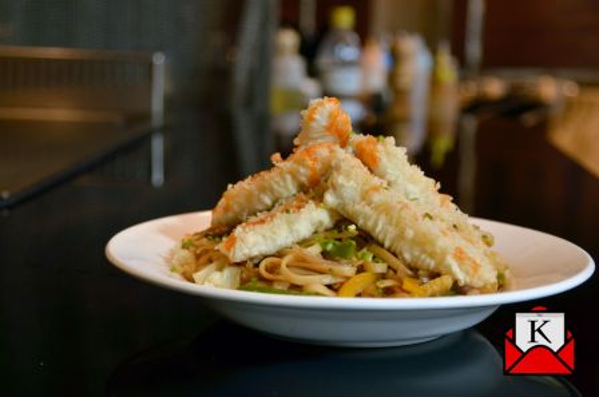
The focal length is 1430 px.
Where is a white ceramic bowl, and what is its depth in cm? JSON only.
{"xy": [358, 316], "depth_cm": 73.8}
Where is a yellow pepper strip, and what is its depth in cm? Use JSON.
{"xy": [357, 284], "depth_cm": 79.7}
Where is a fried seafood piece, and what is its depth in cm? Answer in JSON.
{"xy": [405, 226], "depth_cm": 78.8}
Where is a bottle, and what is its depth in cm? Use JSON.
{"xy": [443, 104], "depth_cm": 268.5}
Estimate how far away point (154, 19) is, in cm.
240.3
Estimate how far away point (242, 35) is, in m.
2.679
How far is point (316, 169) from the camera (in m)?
0.836
